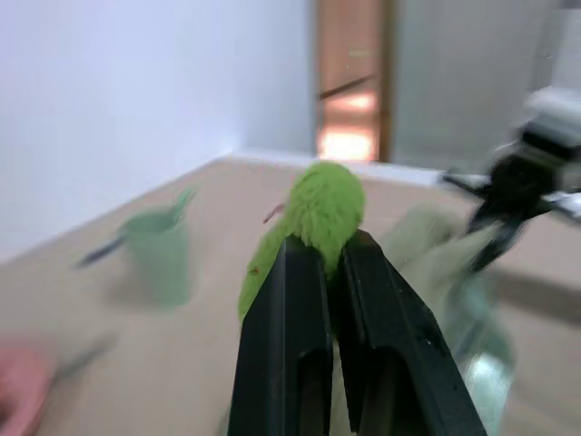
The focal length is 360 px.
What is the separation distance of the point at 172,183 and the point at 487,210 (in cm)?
64.3

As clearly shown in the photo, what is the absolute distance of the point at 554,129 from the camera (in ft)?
0.820

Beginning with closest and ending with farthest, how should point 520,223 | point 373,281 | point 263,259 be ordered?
point 373,281
point 263,259
point 520,223

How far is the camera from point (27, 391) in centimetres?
28.8

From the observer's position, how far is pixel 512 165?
27.3 centimetres

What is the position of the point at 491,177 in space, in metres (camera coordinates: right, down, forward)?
(0.161, -0.033, 0.285)

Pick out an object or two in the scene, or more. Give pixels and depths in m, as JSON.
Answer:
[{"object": "keychain", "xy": [313, 213], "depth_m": 0.081}]

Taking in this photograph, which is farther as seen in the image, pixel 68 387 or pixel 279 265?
pixel 68 387

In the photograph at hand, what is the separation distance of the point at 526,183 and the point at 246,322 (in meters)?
0.277

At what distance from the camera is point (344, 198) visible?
84mm

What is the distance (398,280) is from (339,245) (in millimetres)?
15

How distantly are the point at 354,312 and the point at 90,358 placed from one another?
14.33 inches

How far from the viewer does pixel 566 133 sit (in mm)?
246

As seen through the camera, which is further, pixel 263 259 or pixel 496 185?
pixel 496 185

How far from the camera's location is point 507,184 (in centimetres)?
27.5

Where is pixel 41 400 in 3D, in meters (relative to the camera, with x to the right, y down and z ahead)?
(-0.201, 0.146, 0.285)

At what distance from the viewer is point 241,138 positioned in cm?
96.9

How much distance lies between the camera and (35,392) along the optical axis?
0.286 meters
